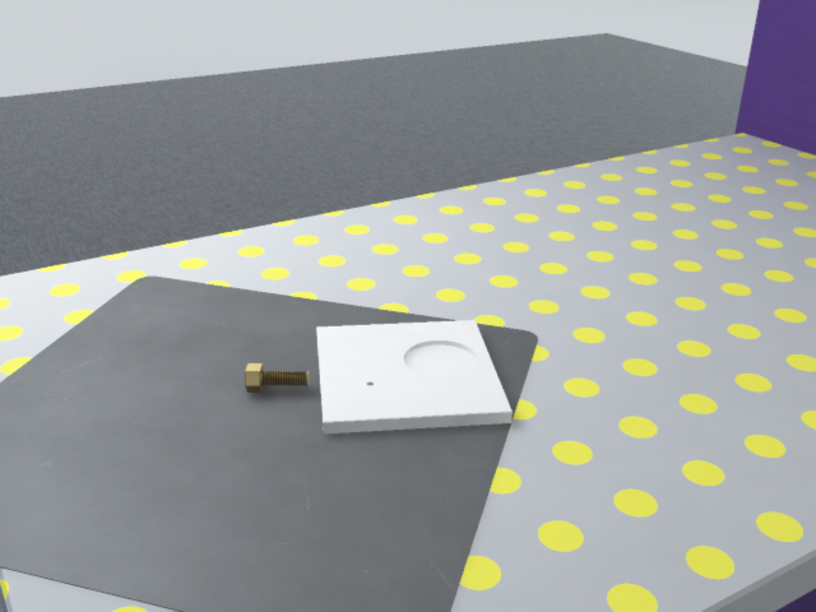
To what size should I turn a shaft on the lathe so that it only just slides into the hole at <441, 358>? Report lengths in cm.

4.9

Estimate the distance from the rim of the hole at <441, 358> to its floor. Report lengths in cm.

0.4

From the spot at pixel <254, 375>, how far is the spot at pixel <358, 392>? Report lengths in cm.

6.6

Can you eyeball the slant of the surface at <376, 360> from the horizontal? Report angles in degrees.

0

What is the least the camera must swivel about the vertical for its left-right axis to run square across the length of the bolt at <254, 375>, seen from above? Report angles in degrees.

89

